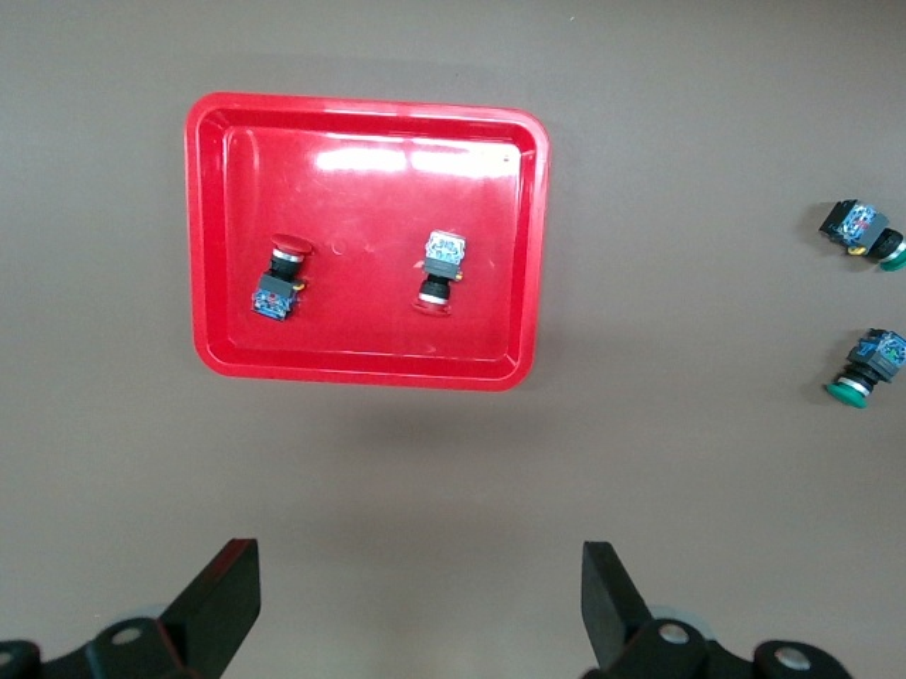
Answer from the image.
The red tray less wide than 14 centimeters? Answer yes or no.
Answer: no
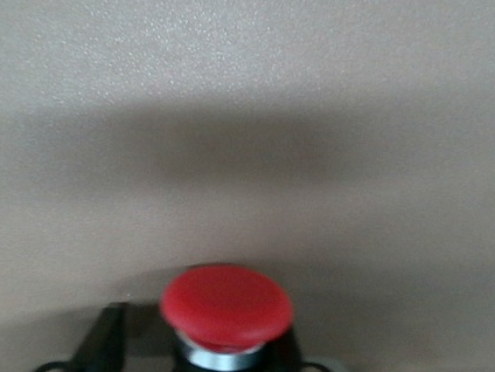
The red-capped button less wide than 2 centimeters? Answer yes or no.
Answer: no
